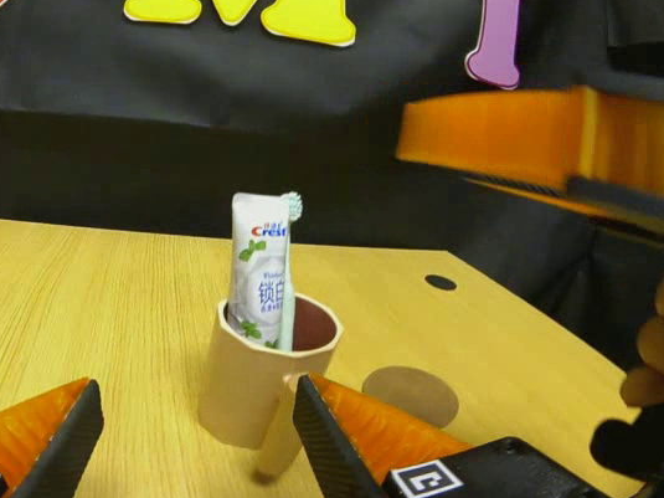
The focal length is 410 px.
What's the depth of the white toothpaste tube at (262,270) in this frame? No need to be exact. 19cm
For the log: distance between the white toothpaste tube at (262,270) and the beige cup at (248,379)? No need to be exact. 7cm
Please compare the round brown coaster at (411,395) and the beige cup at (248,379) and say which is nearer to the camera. the beige cup
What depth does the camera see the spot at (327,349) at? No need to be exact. 20cm
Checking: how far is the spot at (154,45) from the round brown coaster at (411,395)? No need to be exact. 53cm
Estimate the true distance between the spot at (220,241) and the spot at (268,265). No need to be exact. 36cm
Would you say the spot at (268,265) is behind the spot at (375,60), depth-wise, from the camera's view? no
